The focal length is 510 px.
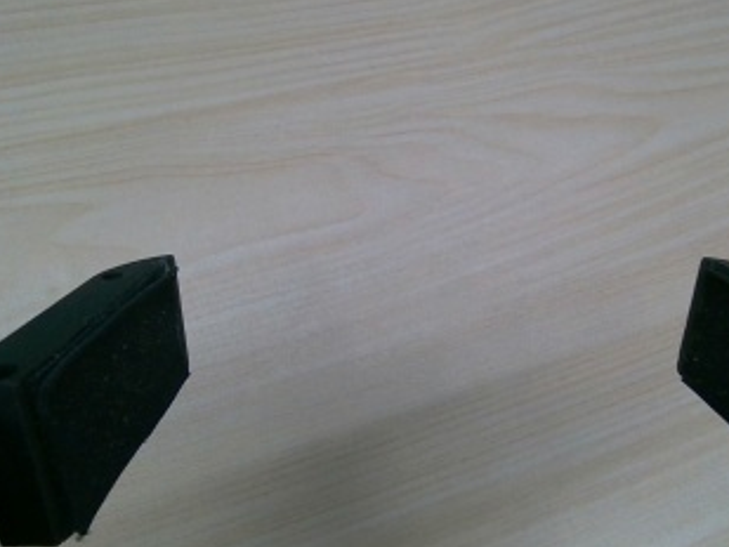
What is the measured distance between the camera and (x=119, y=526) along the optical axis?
0.13 m

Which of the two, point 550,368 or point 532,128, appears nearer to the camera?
point 550,368

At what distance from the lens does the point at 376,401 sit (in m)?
0.15

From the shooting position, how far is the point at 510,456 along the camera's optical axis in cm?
14.3

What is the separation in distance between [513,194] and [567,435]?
84 mm

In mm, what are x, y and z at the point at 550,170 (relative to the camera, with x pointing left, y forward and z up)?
(-70, 188, 39)

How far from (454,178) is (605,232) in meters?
0.06

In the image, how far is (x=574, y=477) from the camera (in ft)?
0.46

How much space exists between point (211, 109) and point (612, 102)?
6.31 inches

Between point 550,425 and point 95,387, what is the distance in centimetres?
12.3

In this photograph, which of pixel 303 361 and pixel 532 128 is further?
pixel 532 128

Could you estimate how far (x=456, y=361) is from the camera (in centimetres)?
15.4

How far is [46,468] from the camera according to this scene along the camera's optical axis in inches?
2.48

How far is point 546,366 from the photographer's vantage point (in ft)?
0.51

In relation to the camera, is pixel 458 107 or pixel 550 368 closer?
pixel 550 368

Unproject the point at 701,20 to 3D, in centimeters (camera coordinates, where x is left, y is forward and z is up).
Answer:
(-16.2, 23.3, 12.1)

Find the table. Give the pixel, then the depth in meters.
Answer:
[392,145], 0.189 meters

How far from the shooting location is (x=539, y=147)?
19.3 centimetres
